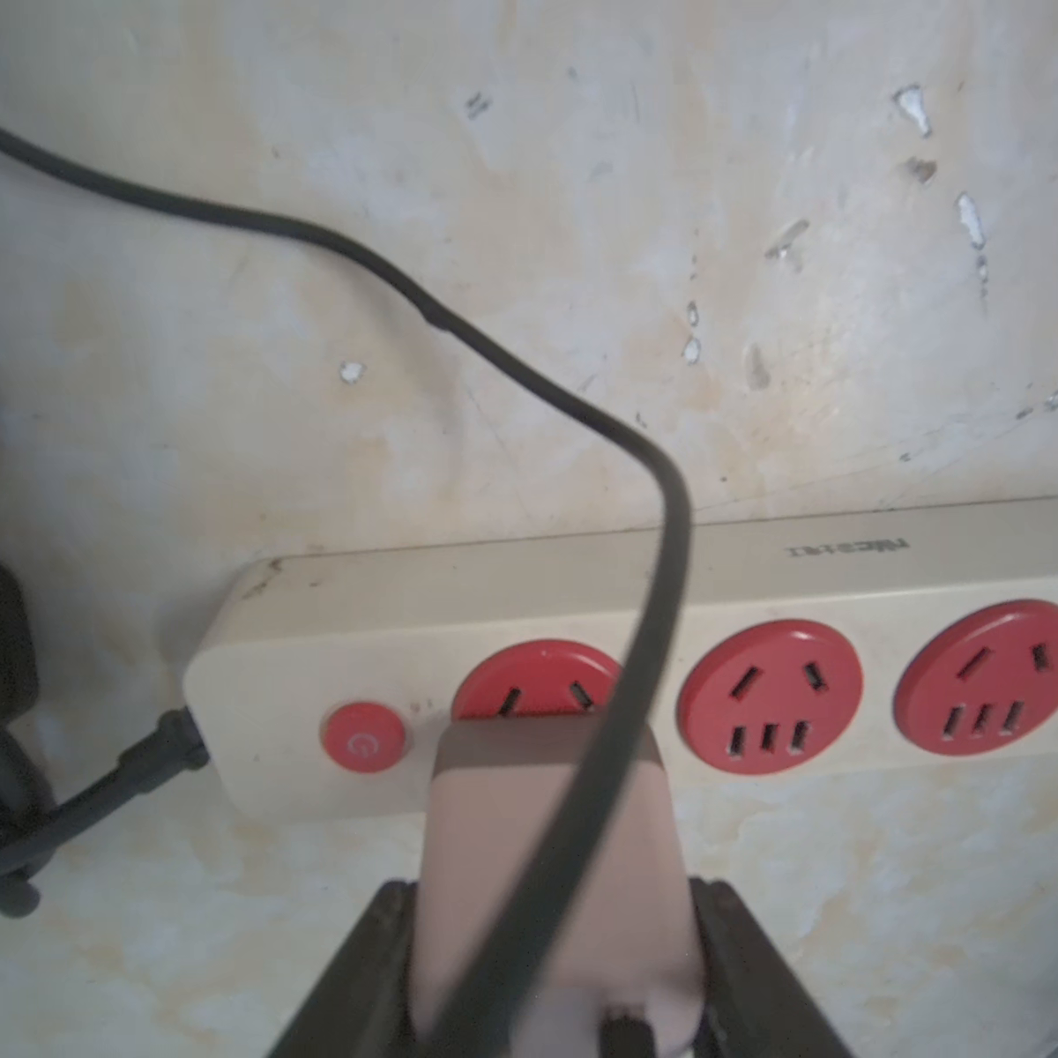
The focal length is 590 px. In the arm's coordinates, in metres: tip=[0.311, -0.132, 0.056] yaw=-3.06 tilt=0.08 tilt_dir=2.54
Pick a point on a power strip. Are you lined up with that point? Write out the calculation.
Power strip: pixel (337, 629)
Where the gripper would land: (522, 674)
Error right in the image ≈ -0.033 m
Error up in the image ≈ 0.032 m
Image right, in the arm's axes = (cos(yaw), sin(yaw)) = (cos(-3.06), sin(-3.06)) = (-0.997, -0.082)
Image up, in the arm's axes = (-sin(yaw), cos(yaw)) = (0.082, -0.997)
Move = error right × image right + error up × image up = -0.033 × (-0.997, -0.082) + 0.032 × (0.082, -0.997) = (0.036, -0.029) m
New position = tip + move = (0.311, -0.132) + (0.036, -0.029) = (0.347, -0.161) m
Length of the move = √(0.036² + (-0.029)²) = 0.046 m
Lined up (within 0.02 m)? 0.046 ≥ 0.02, so no
